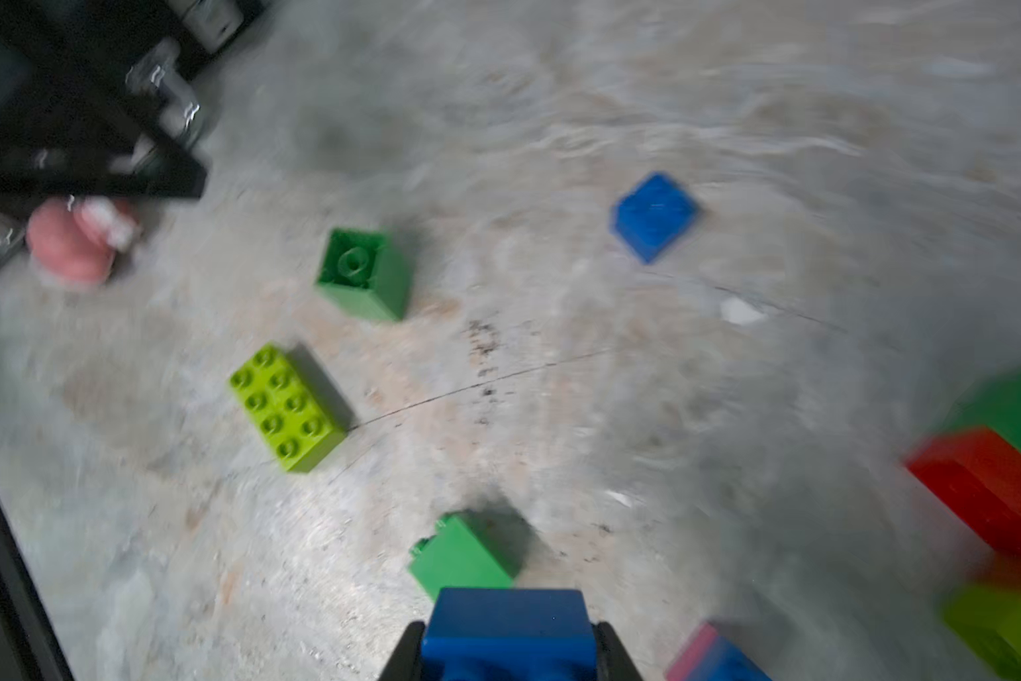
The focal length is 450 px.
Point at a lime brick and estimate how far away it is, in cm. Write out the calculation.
Pixel: (299, 432)
Edges: (246, 362), (321, 459)
Size in the image = √((321 − 246)² + (459 − 362)²) = 123 px
Actual size ≈ 6.7 cm
Distance = focal length × actual size ÷ size in the image = 450 × 6.7 ÷ 123 = 24.5 cm
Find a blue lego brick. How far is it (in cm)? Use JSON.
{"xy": [507, 647], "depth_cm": 7.7}
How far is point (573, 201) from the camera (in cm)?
26.7
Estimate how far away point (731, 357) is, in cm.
23.8
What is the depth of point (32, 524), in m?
0.260
